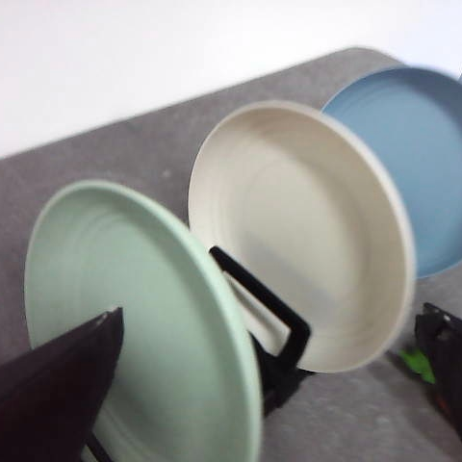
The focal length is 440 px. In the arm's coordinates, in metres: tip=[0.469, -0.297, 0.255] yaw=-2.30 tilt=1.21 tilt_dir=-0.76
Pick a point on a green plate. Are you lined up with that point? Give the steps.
Green plate: at (106, 249)
Spot straight below the gripper: (251, 456)
Offset right in the image: about -0.094 m
Offset up in the image: about 0.111 m
Image right, in the arm's axes = (cos(yaw), sin(yaw)) = (cos(-2.30), sin(-2.30)) = (-0.666, -0.746)
Image up, in the arm's axes = (-sin(yaw), cos(yaw)) = (0.746, -0.666)
Move = offset right * image right + offset up * image up = -0.094 * (-0.666, -0.746) + 0.111 * (0.746, -0.666) = (0.145, -0.004) m
Goal = tip + move = (0.469, -0.297) + (0.145, -0.004) = (0.614, -0.301) m
Distance to move = sqrt(0.145^2 + (-0.004)^2) = 0.145 m
Lined up (within 0.02 m)? 0.145 >= 0.02, so no
